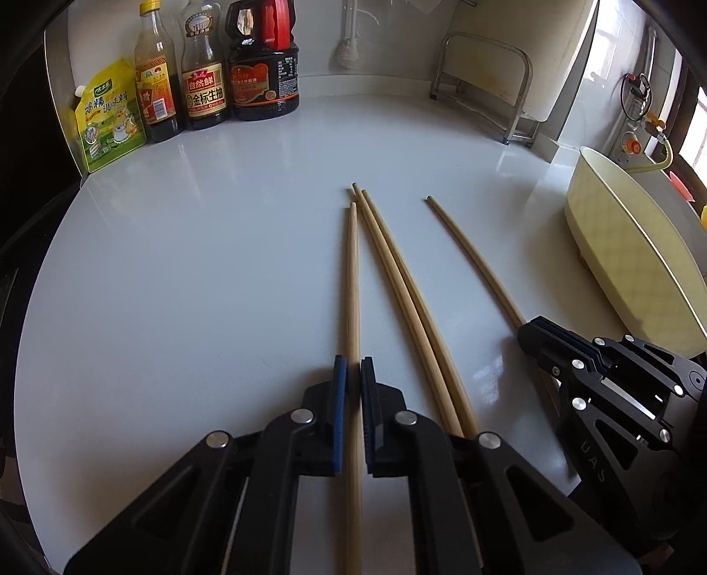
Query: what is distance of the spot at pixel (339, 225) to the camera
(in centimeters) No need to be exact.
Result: That's 19 centimeters.
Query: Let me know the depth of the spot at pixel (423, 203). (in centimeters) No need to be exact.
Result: Roughly 21 centimeters.
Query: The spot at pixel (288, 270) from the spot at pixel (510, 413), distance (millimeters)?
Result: I get 155 millimeters.
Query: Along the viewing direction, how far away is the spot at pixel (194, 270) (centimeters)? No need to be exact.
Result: 16 centimeters.
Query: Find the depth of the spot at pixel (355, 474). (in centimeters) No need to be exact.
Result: The spot at pixel (355, 474) sits about 10 centimeters away.
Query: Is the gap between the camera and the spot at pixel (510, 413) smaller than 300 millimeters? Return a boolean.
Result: True
